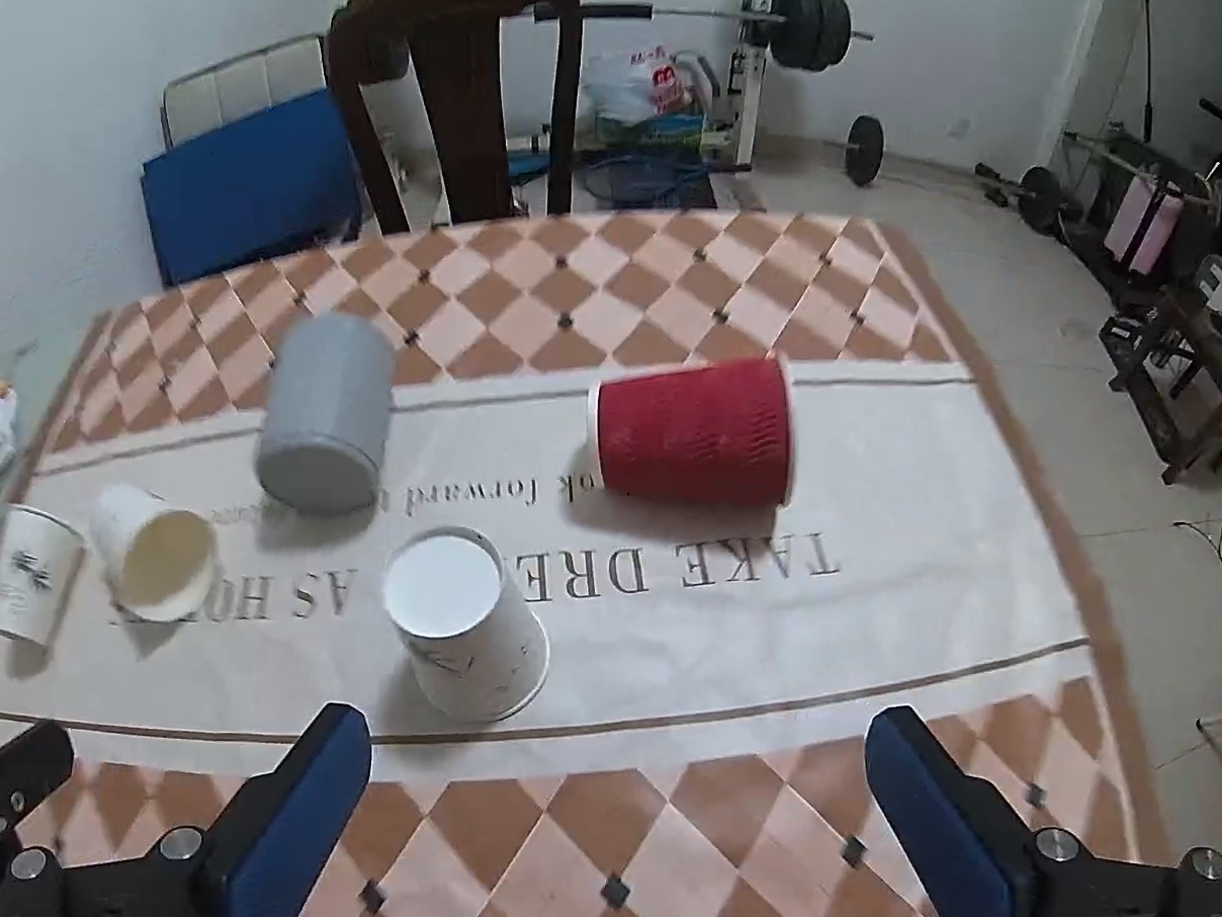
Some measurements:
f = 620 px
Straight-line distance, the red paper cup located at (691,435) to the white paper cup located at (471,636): 15.4 centimetres.
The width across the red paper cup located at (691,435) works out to 7.3 centimetres.
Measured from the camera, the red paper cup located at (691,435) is 32.0 centimetres away.
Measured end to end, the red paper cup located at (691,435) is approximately 10.4 centimetres.
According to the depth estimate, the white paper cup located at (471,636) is 24.2 centimetres from the camera.
